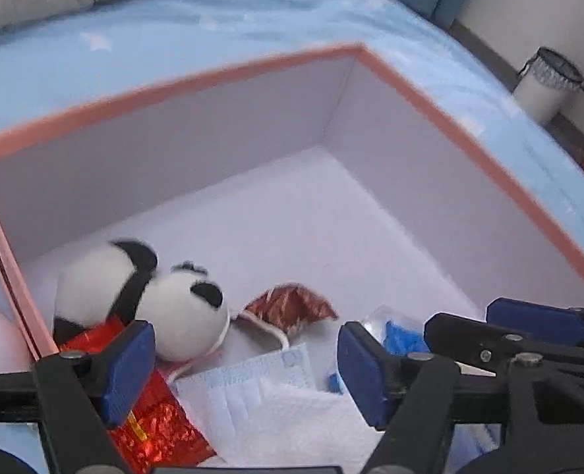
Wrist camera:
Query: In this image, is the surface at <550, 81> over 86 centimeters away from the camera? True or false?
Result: true
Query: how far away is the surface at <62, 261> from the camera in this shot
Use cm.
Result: about 30.9 centimeters
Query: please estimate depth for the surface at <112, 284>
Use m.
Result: about 0.262 meters
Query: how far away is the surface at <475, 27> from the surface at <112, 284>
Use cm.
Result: about 226.9 centimeters
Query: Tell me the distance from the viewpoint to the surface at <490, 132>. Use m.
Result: about 0.587 meters
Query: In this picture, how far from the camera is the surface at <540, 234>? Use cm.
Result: about 31.8 centimeters
